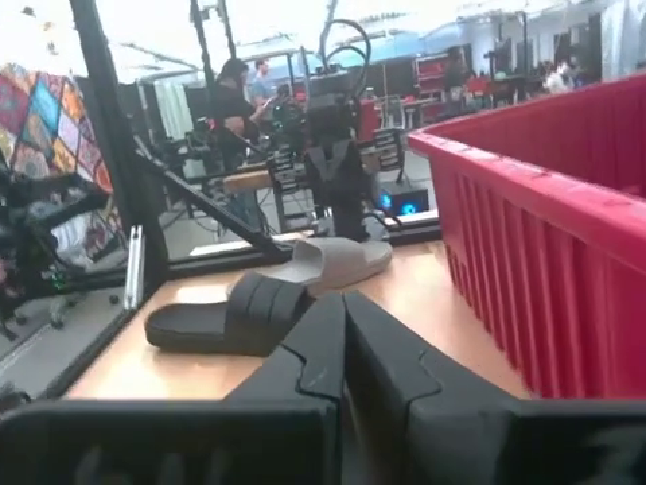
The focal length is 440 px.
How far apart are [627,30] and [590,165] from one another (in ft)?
15.130

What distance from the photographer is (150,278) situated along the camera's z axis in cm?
77.3

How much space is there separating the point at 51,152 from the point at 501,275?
13.325 ft

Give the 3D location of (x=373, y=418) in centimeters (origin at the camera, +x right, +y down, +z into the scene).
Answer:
(1.0, 3.5, 8.7)

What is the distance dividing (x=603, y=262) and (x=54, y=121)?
4.242m

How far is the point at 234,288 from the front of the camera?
0.505 meters

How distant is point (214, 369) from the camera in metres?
0.485

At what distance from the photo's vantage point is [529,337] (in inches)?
12.89

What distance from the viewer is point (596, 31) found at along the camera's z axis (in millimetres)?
4442

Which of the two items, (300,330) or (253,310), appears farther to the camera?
(253,310)

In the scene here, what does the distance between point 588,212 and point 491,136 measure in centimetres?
43.5

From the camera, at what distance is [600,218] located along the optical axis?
0.166 meters

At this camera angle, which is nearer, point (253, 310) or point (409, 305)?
point (253, 310)

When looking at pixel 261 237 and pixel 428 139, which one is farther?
pixel 261 237

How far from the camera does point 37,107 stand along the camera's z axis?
3.440 m

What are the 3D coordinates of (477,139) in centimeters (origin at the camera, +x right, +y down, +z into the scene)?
(19.9, -13.4, 57.5)

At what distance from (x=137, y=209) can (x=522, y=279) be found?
65.1 centimetres

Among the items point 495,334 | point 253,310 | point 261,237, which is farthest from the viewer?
point 261,237

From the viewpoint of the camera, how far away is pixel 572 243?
22.7 centimetres

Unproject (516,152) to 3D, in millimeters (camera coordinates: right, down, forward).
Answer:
(251, -117, 579)

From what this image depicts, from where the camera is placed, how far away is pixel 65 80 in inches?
143.67

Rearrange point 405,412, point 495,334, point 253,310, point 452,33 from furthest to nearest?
point 452,33 → point 253,310 → point 495,334 → point 405,412

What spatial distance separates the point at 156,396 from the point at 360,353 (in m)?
0.423
